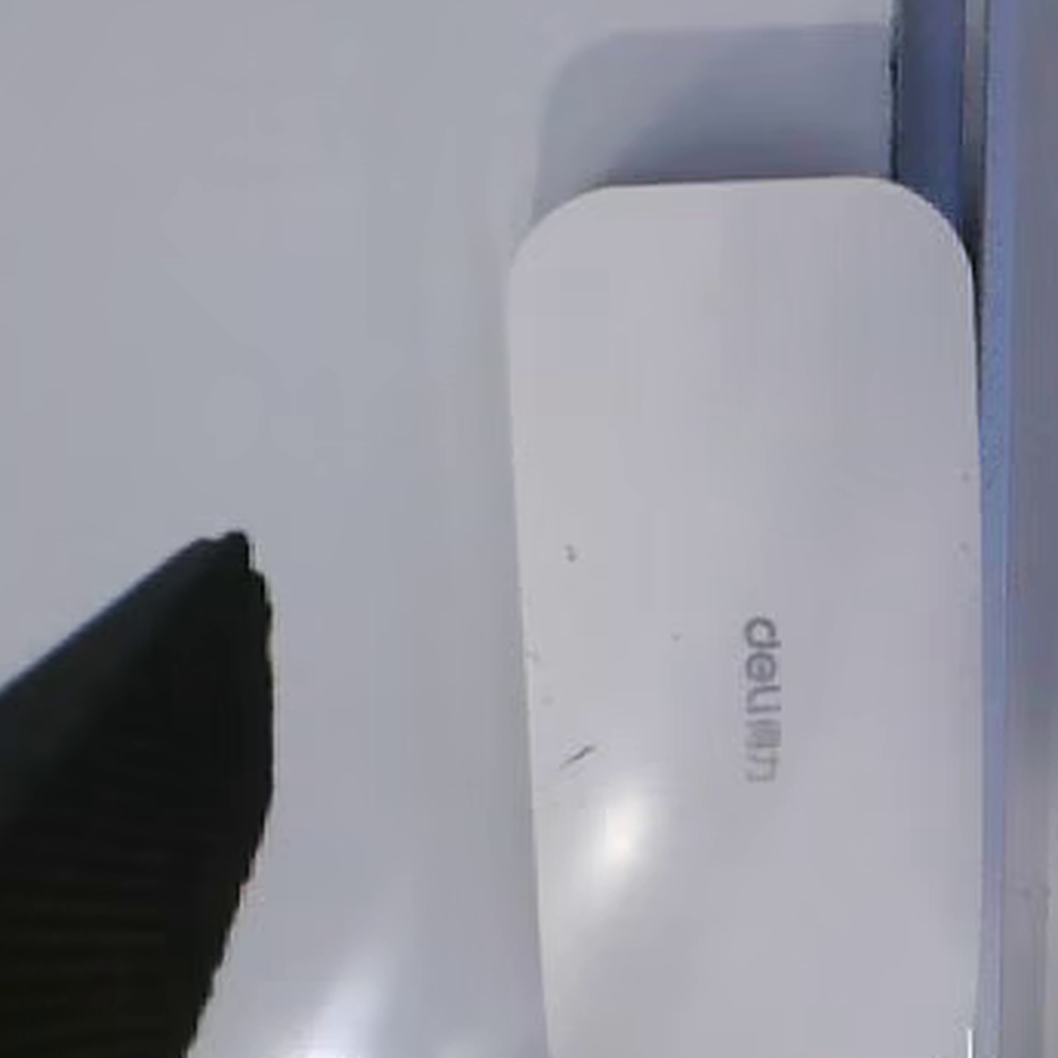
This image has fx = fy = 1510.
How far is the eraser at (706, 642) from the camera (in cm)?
19.9
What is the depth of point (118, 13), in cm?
20.2
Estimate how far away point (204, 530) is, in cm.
21.7
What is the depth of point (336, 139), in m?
0.209
